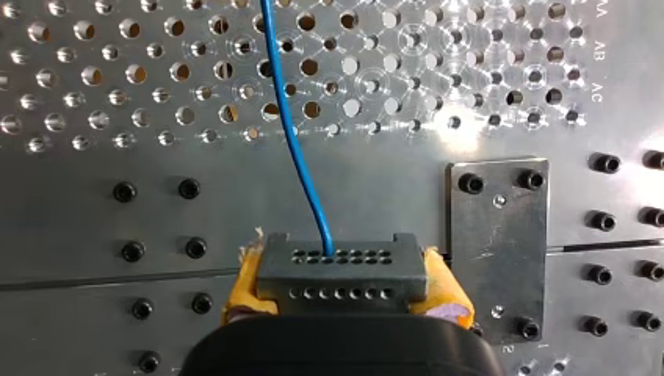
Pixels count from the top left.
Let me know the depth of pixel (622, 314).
Around 0.264 metres
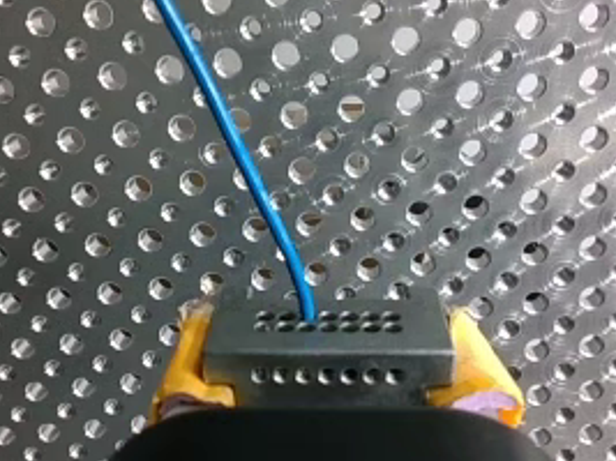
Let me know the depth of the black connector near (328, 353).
Around 0.113 metres
